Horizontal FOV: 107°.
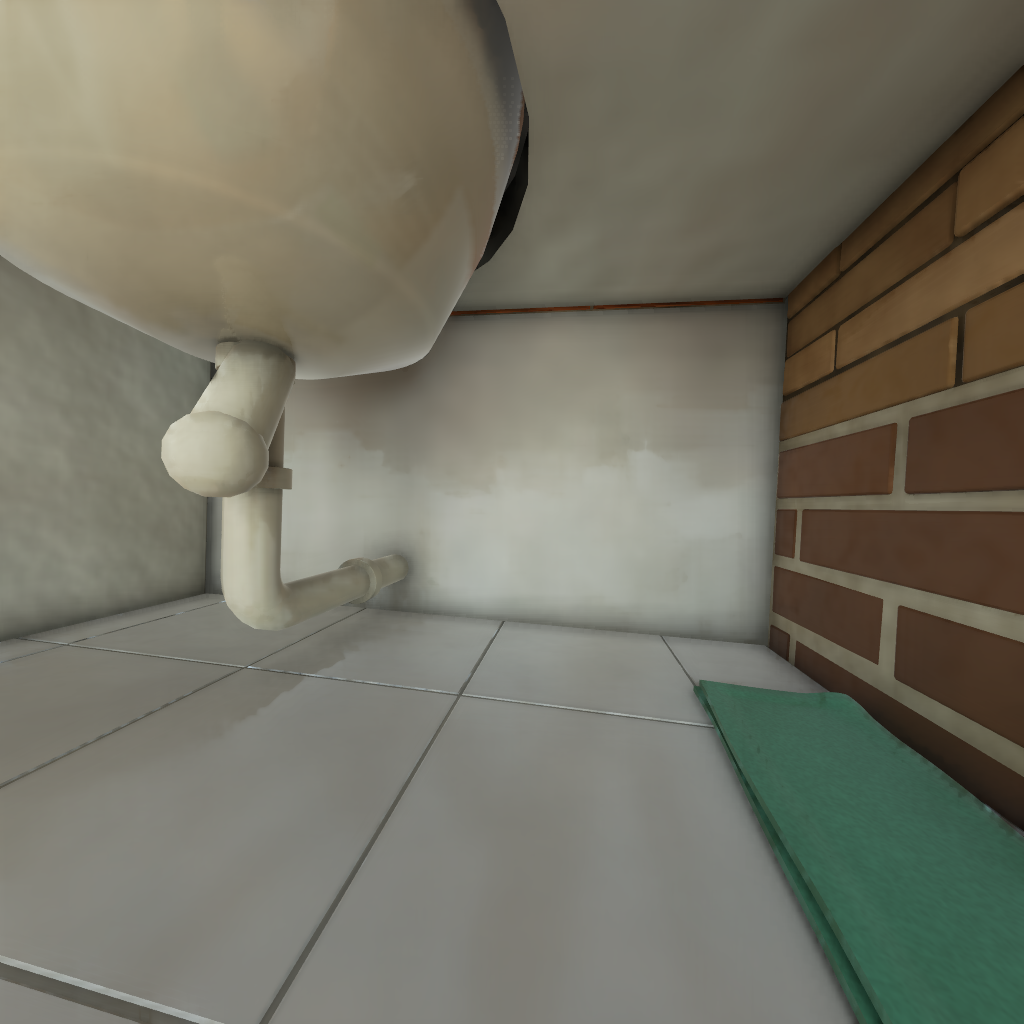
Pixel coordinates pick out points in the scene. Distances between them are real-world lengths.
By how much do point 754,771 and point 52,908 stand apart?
1.033 feet

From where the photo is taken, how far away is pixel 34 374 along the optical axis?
1.255ft

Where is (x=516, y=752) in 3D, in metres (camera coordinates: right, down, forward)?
(0.003, 0.152, 0.236)

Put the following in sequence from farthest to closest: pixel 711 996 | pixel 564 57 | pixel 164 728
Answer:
pixel 164 728 > pixel 564 57 > pixel 711 996

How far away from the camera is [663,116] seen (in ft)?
0.802

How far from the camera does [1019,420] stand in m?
0.202

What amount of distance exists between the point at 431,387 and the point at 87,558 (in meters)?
0.448

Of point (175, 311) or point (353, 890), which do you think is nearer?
point (353, 890)

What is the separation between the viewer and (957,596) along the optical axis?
23.1 cm

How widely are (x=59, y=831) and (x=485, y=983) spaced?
20.1cm

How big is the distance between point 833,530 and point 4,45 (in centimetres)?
55.9

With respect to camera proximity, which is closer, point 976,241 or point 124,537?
point 976,241

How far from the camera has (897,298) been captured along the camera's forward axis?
0.287 meters

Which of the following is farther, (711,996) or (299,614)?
(299,614)

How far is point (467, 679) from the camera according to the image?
0.331 metres

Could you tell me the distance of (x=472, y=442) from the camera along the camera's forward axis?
51.0cm

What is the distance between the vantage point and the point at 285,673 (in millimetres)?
328

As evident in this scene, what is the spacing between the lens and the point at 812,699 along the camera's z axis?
297mm

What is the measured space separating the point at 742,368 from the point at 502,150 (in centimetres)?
35.2

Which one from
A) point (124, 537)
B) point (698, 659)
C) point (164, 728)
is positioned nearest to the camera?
point (164, 728)

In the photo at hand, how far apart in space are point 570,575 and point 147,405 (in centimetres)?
59.1

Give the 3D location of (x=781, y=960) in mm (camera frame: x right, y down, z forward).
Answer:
(95, 158, 132)

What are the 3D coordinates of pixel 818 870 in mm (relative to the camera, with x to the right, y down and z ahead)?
(126, 147, 154)
